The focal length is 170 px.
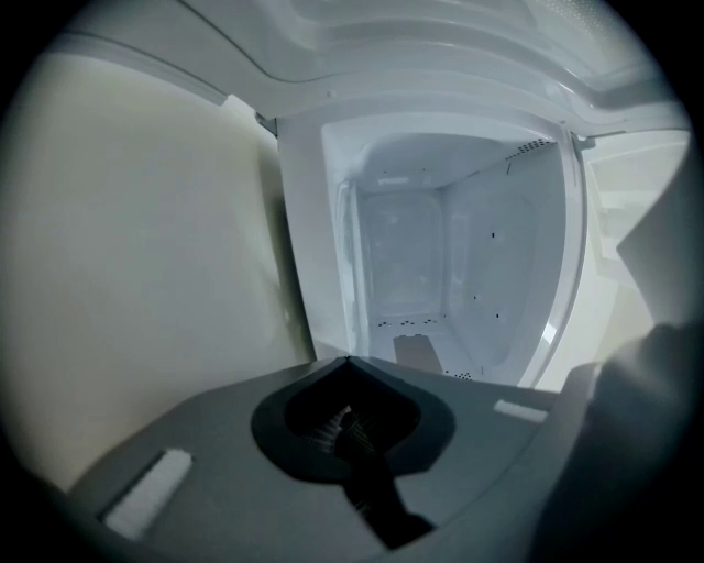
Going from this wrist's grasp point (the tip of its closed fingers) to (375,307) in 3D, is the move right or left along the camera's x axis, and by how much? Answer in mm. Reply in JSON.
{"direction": "right", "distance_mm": 47}

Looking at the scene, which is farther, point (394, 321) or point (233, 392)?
point (394, 321)

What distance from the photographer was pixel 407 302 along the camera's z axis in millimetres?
339

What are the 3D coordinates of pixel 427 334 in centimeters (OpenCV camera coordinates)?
(14.6, 10.8, 28.7)

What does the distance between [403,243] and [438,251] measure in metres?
0.074

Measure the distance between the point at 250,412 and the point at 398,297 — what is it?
1.067 feet

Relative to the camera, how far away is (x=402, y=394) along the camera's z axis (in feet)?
0.204

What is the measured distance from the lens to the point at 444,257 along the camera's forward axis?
0.301m

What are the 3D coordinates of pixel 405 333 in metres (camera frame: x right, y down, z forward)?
(0.106, 0.107, 0.300)

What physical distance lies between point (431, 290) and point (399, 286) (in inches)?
2.72

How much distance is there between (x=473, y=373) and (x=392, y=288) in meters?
0.212

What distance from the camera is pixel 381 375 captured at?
7.9 cm

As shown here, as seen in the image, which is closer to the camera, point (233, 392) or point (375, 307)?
point (233, 392)

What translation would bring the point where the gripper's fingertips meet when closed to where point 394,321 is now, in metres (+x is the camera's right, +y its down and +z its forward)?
(0.085, 0.038, 0.224)

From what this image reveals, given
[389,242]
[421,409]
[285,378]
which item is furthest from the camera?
[389,242]

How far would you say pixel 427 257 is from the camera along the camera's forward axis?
12.27 inches

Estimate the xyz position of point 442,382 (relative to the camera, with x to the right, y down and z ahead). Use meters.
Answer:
(0.044, 0.049, 0.064)

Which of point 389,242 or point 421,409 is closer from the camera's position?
point 421,409

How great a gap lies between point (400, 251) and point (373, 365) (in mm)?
264

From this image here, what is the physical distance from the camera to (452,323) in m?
0.283

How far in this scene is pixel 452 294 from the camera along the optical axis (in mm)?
288

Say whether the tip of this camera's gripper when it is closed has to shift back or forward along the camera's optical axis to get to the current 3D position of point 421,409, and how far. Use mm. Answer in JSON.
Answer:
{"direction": "back", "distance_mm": 60}

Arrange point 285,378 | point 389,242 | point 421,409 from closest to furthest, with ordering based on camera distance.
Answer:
1. point 421,409
2. point 285,378
3. point 389,242

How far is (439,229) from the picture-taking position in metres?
0.294

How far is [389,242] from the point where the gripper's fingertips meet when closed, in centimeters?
25.1

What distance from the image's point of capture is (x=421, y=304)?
0.334 meters

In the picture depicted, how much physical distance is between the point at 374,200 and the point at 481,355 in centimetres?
32.0
